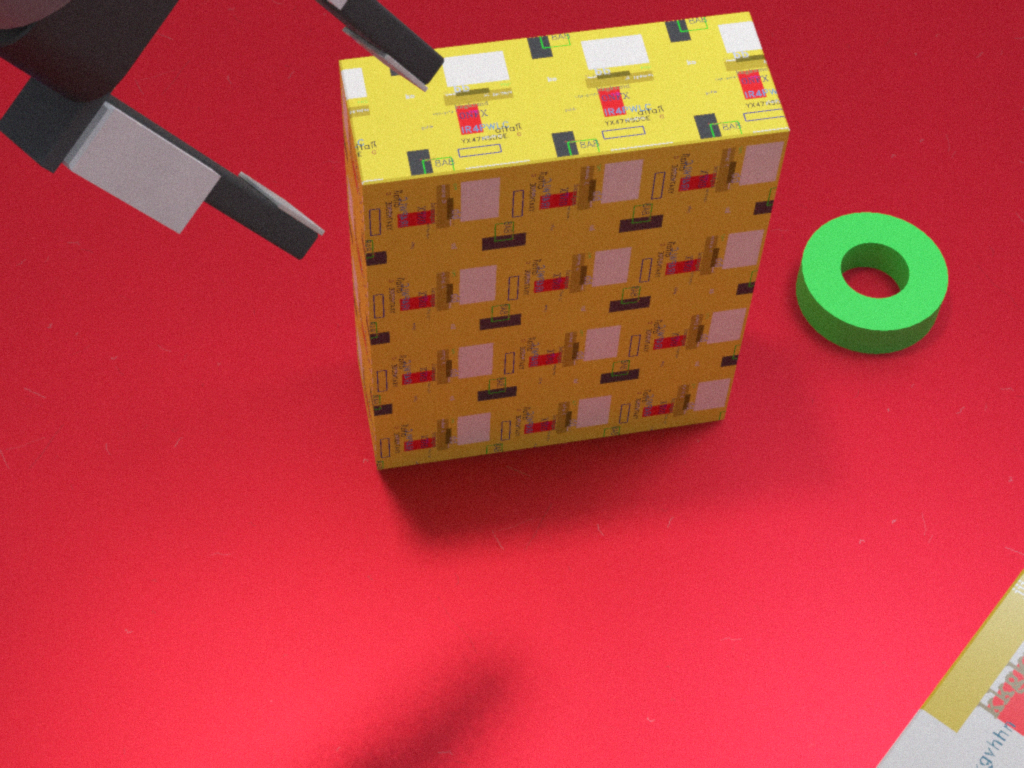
Point (94,72) is at a depth of 0.51 m.
The box seen at (557,234) is at a depth of 0.75 m.
Point (659,31) is at a depth of 0.75 m.
Point (929,682) is at a depth of 0.82 m.
Point (434,649) is at a depth of 0.82 m.
Point (738,205) is at a depth of 0.75 m.
From the lens, point (956,57) is about 1.01 m away.
